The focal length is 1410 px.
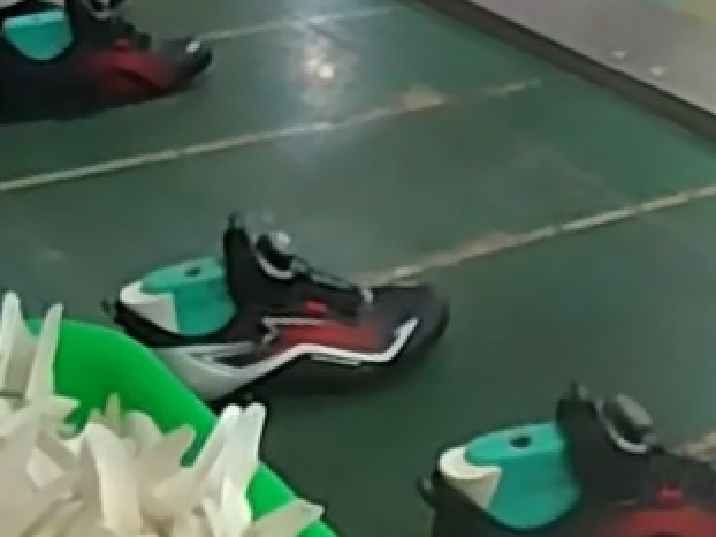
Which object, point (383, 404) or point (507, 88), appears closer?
point (383, 404)

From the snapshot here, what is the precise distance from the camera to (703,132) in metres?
1.473

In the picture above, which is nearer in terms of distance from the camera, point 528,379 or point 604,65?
point 528,379

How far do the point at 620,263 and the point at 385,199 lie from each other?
9.68 inches

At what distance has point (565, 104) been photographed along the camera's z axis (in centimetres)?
153.2

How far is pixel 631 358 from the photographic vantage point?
1.074 m

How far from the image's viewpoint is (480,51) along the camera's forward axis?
1739mm

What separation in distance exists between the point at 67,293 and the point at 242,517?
46.2cm

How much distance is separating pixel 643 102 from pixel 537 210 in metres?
0.321

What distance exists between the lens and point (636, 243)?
124.5 centimetres

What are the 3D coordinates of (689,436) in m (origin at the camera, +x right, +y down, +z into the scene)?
(0.229, 0.116, 0.973)

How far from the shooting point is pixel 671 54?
173.9cm

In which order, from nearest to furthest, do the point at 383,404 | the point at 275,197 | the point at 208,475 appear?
the point at 208,475 < the point at 383,404 < the point at 275,197

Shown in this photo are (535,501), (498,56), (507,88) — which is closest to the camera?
(535,501)

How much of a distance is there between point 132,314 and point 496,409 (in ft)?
0.884

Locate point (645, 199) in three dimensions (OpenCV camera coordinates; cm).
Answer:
(27.0, -6.5, 132.1)

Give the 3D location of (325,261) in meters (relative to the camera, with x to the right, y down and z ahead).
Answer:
(-0.029, -0.006, 1.256)

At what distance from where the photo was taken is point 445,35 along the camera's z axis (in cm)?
176.2

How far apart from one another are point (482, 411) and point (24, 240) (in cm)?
42.3

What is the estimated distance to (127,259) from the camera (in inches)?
45.34

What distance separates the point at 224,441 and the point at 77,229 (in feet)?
1.904

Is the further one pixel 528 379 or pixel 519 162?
pixel 519 162

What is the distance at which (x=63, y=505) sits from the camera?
59.0 cm
